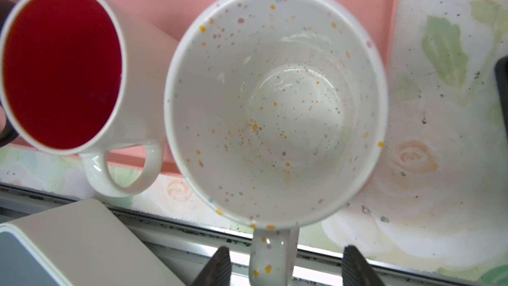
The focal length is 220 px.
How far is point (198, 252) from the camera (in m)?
0.202
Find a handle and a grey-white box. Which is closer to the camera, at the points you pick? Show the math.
Handle: pixel (271, 264), depth ≈ 9.6 cm
Grey-white box: pixel (62, 264), depth ≈ 15.1 cm
Comparison: 9.6 < 15.1
Closer: handle
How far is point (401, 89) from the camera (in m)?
0.168
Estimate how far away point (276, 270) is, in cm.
9.5
